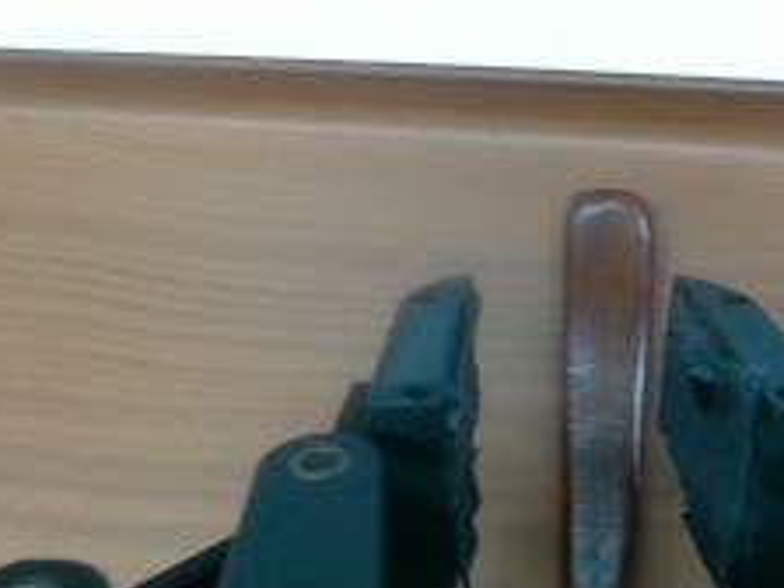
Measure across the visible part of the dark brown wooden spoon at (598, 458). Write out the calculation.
True span ≈ 1.3 cm
Opposite edges: (565, 458), (642, 459)
Span in pixels = √((642 - 565)² + (459 - 458)²) = 77 px
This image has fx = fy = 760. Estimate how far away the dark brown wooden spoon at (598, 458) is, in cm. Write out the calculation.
Depth = focal length · true span / span in pixels = 760 · 1.3 / 77 = 12.8 cm
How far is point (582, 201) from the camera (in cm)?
14.3
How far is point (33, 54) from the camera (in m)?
0.168
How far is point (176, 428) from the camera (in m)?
0.140
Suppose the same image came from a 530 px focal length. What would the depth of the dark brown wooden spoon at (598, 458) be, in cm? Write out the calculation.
Depth = focal length · true span / span in pixels = 530 · 1.3 / 77 = 8.9 cm
